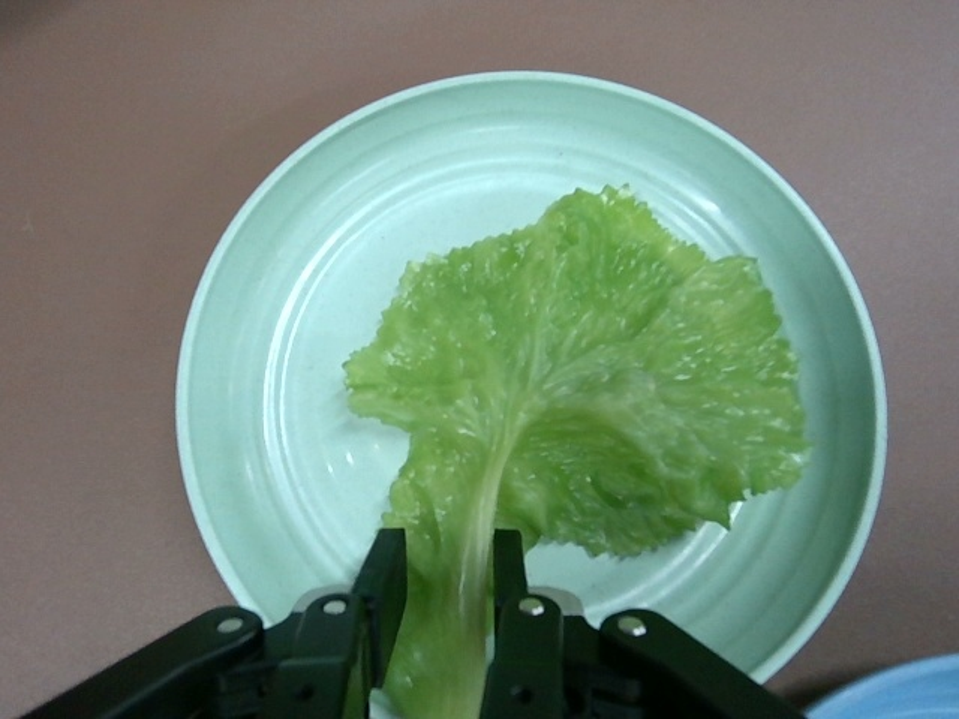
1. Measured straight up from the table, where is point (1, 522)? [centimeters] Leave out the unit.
0.0
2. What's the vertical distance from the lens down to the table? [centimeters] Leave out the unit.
18.2
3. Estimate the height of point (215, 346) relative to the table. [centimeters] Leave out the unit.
2.4
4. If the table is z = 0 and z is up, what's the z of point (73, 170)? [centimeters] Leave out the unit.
0.0
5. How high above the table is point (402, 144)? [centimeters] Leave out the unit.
1.7
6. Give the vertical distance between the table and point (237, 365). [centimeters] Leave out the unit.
2.0
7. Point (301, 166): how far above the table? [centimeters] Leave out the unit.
2.7
